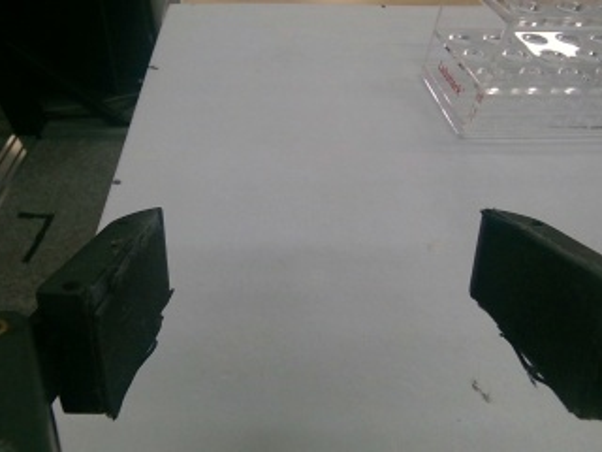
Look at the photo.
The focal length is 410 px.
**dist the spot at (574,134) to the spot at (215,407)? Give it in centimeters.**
about 26.9 centimeters

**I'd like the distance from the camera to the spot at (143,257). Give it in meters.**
about 0.080 meters

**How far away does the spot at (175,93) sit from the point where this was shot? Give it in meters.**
about 0.271 meters

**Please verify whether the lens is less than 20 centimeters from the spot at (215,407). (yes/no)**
yes

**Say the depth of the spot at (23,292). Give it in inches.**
about 35.3 inches

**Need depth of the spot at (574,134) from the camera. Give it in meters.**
about 0.268 meters

